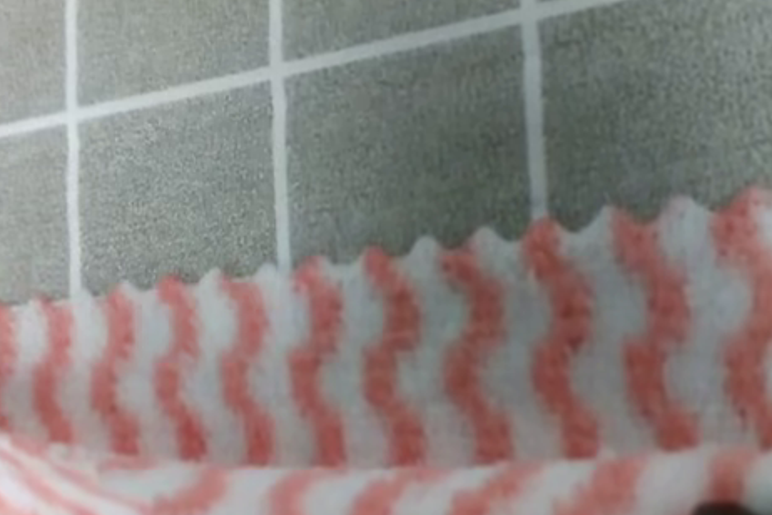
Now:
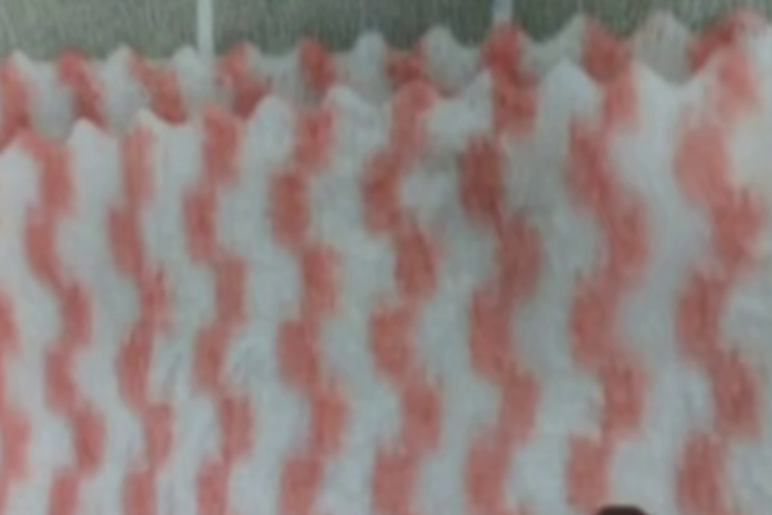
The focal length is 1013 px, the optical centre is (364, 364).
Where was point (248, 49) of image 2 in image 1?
[320, 260]
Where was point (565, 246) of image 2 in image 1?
[618, 408]
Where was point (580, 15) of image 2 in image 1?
[608, 206]
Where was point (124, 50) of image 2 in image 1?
[214, 272]
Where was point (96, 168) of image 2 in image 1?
[190, 373]
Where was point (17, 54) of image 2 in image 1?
[124, 283]
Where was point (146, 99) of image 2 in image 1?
[234, 311]
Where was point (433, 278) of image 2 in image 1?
[497, 447]
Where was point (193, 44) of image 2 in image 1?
[273, 261]
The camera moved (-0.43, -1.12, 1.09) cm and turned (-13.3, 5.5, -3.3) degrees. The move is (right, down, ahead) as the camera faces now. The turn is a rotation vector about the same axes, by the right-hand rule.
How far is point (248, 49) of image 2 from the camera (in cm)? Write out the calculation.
In image 1: (320, 260)
Lens distortion: small
Without the rotation = (320, 260) rotated by (13.3, -5.5, 3.3) degrees = (230, 4)
Shift in y = 4 - 49 = -45 px
Pixels from centre = 4 - 364 = -360 px
Depth = (focal length * move down - pixels from centre * move ahead) / shift = (1013 * (-1.12) - (-360) * 1.09) / (-45) = (-1134.56 - (-392.4)) / (-45) = -742.16 / (-45) = 16.5 cm
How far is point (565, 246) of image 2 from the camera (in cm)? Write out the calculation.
In image 1: (618, 408)
Lens distortion: small
Without the rotation = (618, 408) rotated by (13.3, -5.5, 3.3) degrees = (523, 184)
Shift in y = 184 - 246 = -62 px
Pixels from centre = 184 - 364 = -180 px
Depth = (focal length * move down - pixels from centre * move ahead) / shift = (1013 * (-1.12) - (-180) * 1.09) / (-62) = (-1134.56 - (-196.2)) / (-62) = -938.36 / (-62) = 15.1 cm
